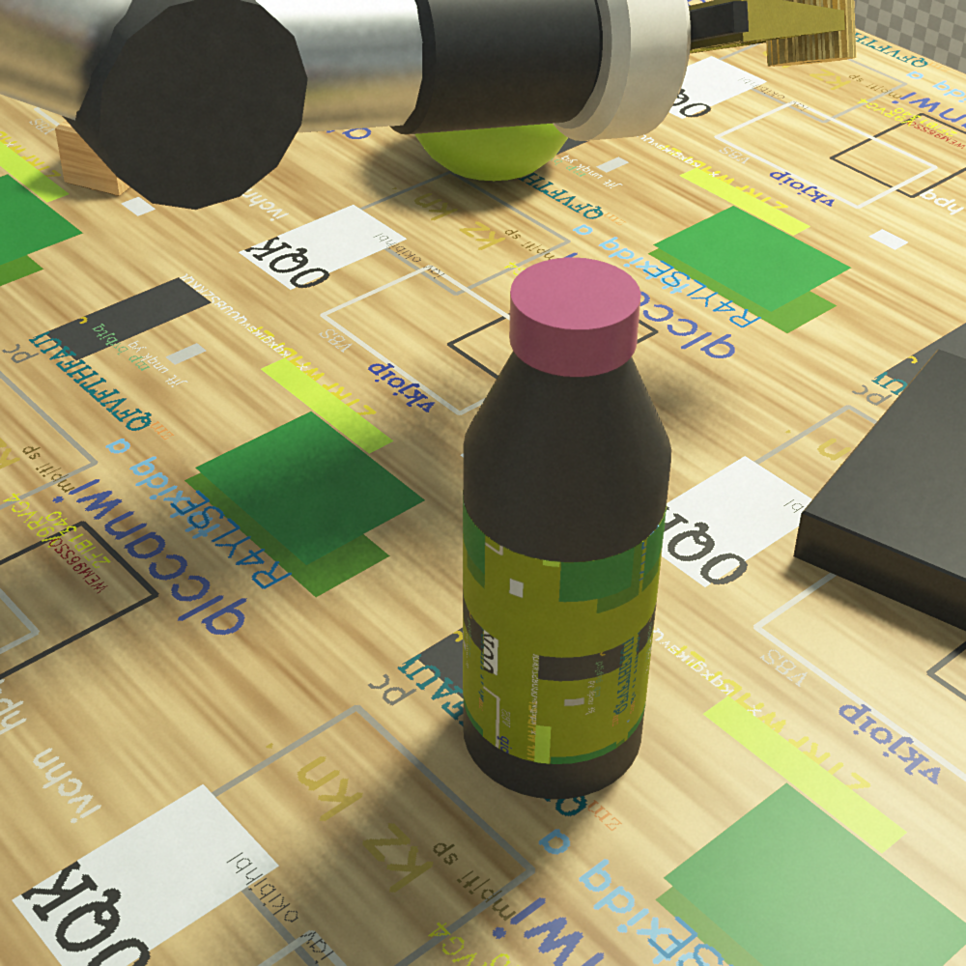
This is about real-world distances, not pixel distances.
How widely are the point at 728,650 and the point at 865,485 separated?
0.247ft

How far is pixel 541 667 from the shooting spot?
1.364 ft

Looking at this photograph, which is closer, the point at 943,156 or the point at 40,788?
the point at 40,788

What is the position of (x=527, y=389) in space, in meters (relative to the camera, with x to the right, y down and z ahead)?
(0.010, -0.022, 0.377)

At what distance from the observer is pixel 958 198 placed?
27.65 inches

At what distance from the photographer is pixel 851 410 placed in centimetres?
58.6

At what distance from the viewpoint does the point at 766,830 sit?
441 mm

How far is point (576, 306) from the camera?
368 mm

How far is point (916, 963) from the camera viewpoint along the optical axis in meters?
0.410

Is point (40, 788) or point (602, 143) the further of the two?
point (602, 143)

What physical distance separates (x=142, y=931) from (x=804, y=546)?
0.776 ft

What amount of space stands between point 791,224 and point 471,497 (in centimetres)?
33.5

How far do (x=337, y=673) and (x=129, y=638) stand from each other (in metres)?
0.066

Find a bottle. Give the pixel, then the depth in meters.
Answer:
[562, 538], 0.387 meters

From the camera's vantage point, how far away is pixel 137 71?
40.9 cm

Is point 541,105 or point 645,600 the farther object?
point 541,105

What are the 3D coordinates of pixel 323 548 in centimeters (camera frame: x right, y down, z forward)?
(-5.2, 2.1, 52.7)

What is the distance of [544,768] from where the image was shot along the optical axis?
0.441m
